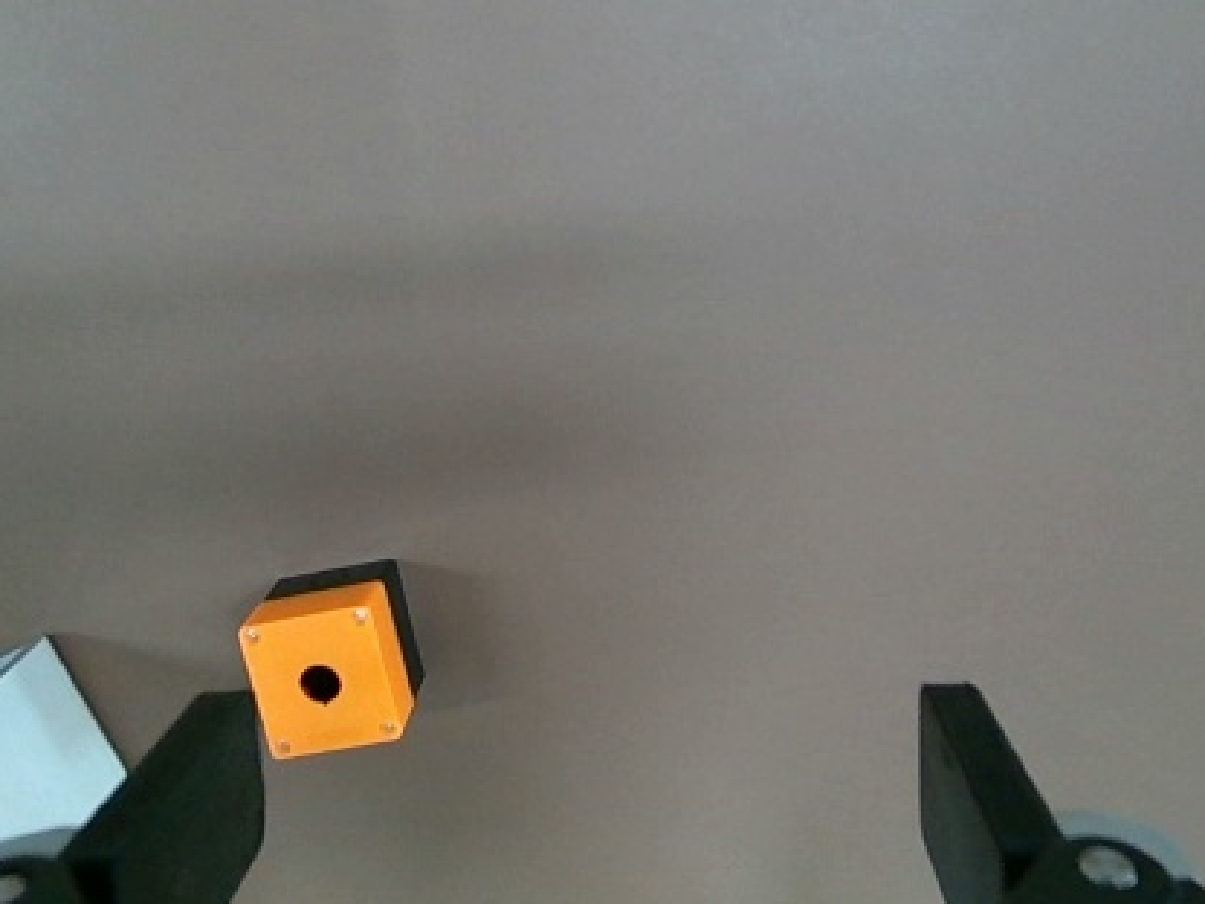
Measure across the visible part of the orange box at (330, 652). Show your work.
Physical size ≈ 9.5 cm
Opposite edges: (315, 575), (349, 746)
Apparent size = √((349 - 315)² + (746 - 575)²) = 174 px
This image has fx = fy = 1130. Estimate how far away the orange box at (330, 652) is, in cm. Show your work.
Distance from the camera = focal length · physical size / apparent size = 1130 · 9.5 / 174 = 61.7 cm
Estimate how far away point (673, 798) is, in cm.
68.1
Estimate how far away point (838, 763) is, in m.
0.676
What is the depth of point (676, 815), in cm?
68.3
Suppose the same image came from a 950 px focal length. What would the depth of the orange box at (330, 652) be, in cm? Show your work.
Distance from the camera = focal length · physical size / apparent size = 950 · 9.5 / 174 = 51.9 cm
